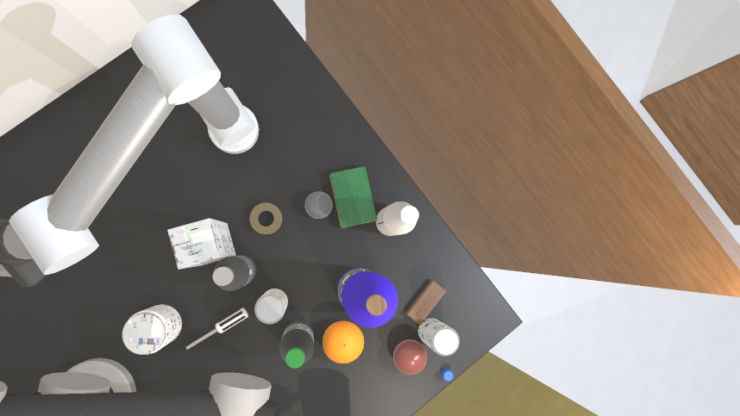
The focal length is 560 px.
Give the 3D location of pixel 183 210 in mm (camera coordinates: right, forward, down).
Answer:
(-370, 1107, 5)

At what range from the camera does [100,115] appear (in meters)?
1.103

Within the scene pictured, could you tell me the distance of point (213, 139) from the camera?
108.8cm

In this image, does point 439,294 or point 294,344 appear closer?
point 294,344

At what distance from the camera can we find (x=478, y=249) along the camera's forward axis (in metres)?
1.758

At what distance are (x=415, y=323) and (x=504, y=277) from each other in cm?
105.7

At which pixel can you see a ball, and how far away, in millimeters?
[410,357], 1068 millimeters

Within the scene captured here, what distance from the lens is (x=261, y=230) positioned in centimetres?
110.1

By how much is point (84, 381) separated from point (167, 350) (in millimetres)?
169

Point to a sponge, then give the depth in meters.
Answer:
(353, 196), 1.112 meters

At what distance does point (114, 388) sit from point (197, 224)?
384 millimetres

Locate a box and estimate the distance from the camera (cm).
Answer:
(201, 243), 91.3 cm

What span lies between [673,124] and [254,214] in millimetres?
1761

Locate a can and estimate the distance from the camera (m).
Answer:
(271,306), 0.980 m

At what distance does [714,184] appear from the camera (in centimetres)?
216.4

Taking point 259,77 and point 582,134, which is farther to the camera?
point 259,77

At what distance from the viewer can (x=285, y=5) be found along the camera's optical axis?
6.878 ft

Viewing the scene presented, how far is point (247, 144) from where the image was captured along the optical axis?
1095 mm

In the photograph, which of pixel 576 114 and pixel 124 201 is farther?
pixel 124 201

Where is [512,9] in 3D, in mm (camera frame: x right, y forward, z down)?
(192, 752, -268)

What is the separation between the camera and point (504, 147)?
1.073 metres
